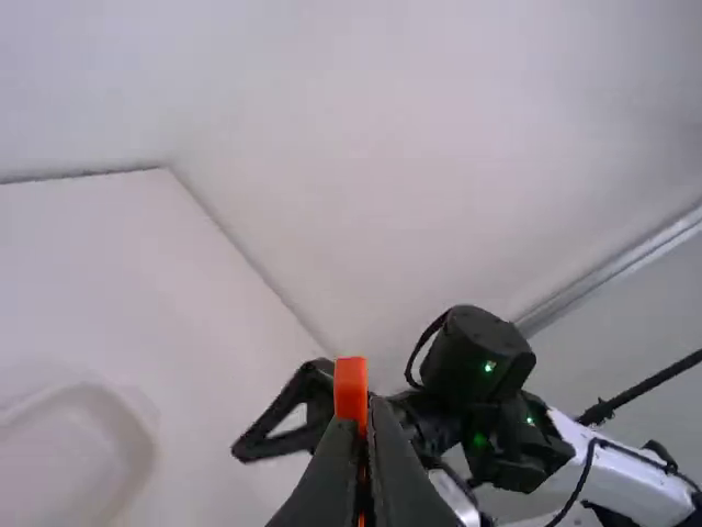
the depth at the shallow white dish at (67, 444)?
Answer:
approx. 44 cm
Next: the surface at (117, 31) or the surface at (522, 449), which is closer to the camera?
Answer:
the surface at (522, 449)
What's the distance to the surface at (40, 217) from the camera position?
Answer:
approx. 59 cm
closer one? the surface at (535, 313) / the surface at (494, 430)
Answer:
the surface at (494, 430)
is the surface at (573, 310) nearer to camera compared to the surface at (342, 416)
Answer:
nope
